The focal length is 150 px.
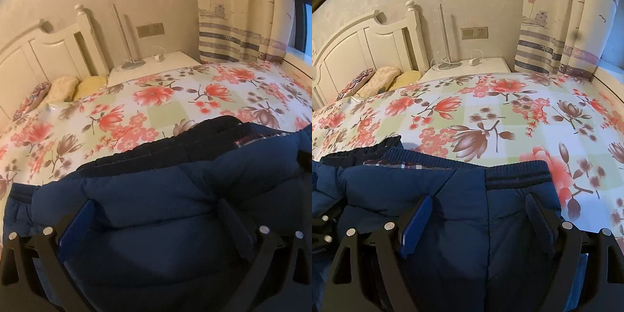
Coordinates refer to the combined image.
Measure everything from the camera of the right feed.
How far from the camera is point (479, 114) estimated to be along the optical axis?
217 millimetres

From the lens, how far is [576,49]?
0.743 feet

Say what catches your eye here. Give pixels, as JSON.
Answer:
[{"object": "ribbed navy cuff band", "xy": [517, 175]}]

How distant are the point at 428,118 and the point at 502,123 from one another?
0.117 meters

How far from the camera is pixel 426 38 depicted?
760 millimetres

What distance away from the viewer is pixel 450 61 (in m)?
0.869

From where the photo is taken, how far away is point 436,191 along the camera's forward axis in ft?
0.411

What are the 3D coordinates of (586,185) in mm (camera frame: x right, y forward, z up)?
(132, 125, -33)

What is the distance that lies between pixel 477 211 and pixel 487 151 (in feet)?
0.259

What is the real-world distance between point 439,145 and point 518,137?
0.102 metres

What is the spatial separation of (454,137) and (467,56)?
0.957 meters

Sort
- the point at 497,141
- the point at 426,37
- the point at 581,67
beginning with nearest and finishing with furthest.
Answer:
the point at 497,141 → the point at 581,67 → the point at 426,37

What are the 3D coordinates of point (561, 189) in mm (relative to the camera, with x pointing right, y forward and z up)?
(98, 130, -35)

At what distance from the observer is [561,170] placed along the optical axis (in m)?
0.143

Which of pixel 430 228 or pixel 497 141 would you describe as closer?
pixel 430 228

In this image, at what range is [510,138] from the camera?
18.0 cm

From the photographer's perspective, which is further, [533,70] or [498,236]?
[533,70]

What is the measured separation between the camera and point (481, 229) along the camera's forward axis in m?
0.106
